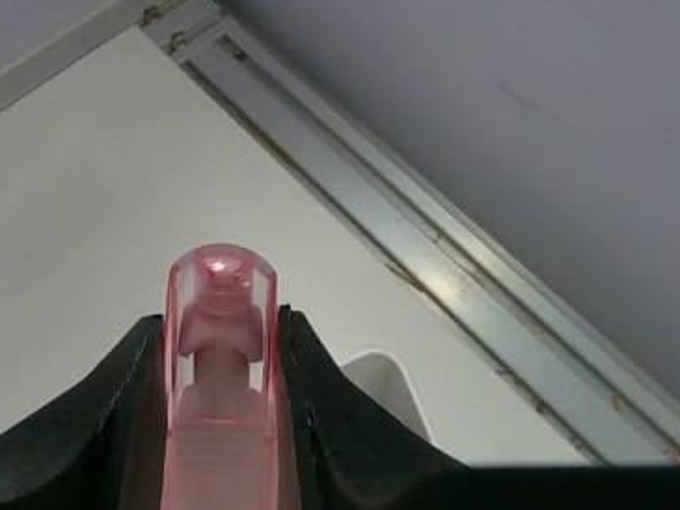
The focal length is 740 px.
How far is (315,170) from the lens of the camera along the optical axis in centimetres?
40.5

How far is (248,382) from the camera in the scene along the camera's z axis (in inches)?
5.85

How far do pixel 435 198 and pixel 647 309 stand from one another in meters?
0.12

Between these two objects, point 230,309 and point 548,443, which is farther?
point 548,443

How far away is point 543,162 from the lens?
341mm

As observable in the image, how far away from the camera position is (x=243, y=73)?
17.09 inches

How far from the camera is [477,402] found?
1.113ft

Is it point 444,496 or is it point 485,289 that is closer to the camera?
point 444,496

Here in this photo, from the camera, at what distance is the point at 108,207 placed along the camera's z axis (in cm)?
37.6

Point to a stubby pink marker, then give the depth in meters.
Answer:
[218, 456], 0.148 meters

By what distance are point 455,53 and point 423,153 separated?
0.258 ft

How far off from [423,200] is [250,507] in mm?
266

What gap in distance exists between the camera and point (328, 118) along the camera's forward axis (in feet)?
1.38

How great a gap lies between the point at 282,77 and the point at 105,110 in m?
0.11

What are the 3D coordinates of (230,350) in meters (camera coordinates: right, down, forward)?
(-0.022, 0.019, 0.144)

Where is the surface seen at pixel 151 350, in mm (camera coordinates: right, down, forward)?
(-31, 16, 120)

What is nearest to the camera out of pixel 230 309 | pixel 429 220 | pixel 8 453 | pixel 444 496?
pixel 444 496

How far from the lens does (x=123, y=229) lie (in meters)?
0.37
